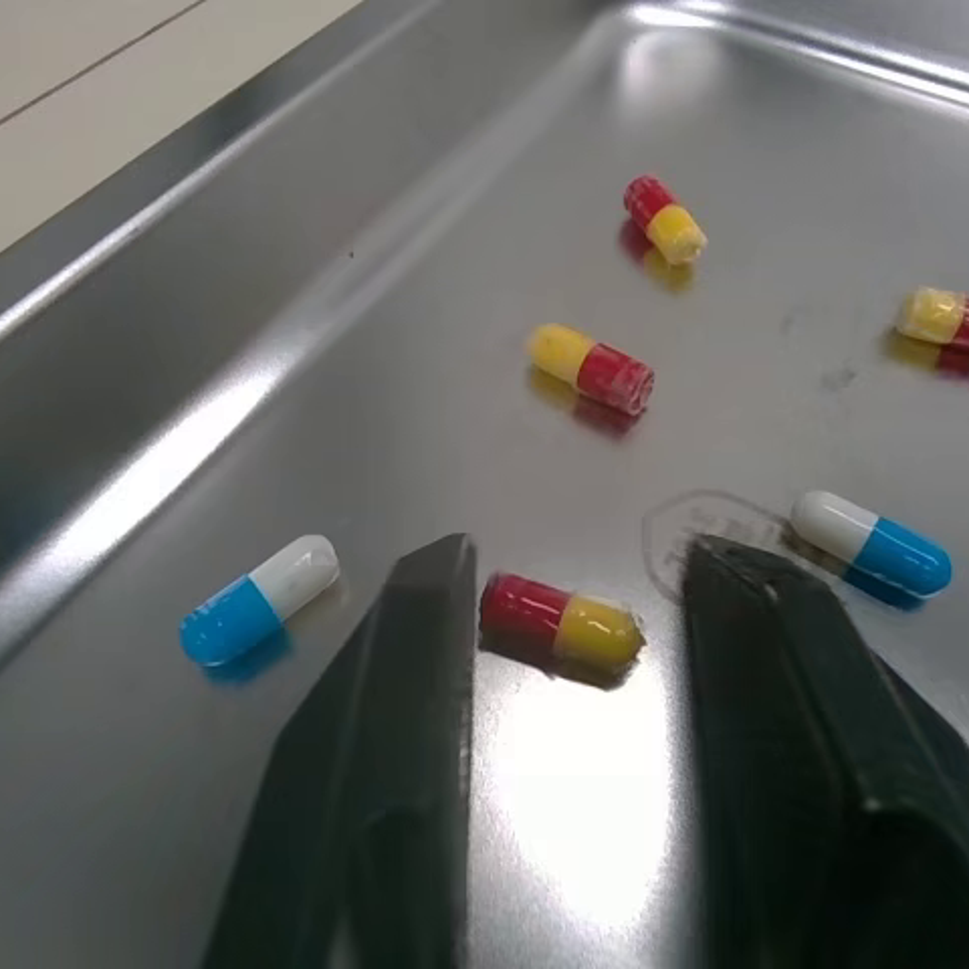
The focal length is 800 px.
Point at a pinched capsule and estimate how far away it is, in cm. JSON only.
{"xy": [602, 372], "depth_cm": 11.8}
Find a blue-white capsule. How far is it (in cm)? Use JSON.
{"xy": [871, 544], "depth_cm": 10.2}
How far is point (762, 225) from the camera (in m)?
0.144
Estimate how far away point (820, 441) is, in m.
0.117
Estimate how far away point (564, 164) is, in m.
0.154
